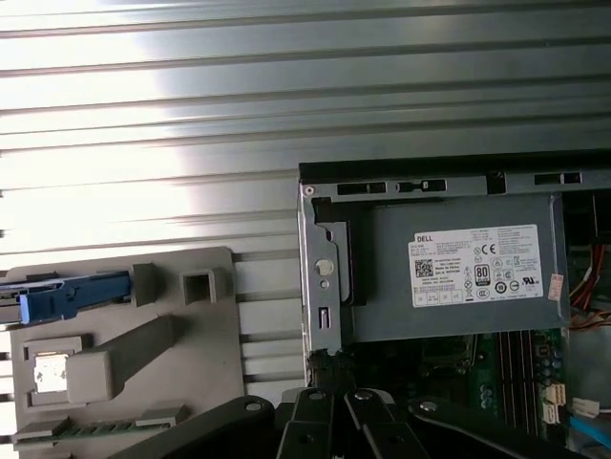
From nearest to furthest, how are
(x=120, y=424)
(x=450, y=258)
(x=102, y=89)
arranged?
(x=450, y=258)
(x=120, y=424)
(x=102, y=89)

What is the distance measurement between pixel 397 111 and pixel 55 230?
35.9cm

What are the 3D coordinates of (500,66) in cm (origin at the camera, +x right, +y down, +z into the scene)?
(20.0, -17.1, 38.2)

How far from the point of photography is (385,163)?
20.7 centimetres

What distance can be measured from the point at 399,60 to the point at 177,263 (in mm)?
300

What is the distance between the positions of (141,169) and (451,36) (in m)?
0.340

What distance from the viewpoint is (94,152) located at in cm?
37.2

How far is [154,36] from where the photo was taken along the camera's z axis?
377 mm

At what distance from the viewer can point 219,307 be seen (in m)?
0.364

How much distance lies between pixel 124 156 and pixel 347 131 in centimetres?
22.2

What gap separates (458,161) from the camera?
0.681ft

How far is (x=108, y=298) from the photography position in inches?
11.47

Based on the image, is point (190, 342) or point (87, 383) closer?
point (87, 383)

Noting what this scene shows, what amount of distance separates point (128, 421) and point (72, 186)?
23.2 centimetres

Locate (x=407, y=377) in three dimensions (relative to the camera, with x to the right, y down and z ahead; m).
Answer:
(0.095, 0.133, 0.349)

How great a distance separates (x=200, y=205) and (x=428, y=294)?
0.242 meters

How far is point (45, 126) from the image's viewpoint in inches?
14.65

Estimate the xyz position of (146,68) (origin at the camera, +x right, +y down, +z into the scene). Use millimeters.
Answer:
(-159, -166, 376)

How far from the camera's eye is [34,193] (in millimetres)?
370

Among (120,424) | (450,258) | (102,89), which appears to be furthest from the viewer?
(102,89)

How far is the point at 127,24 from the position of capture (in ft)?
1.236

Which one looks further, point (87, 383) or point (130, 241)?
point (130, 241)

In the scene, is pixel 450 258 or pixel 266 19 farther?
pixel 266 19
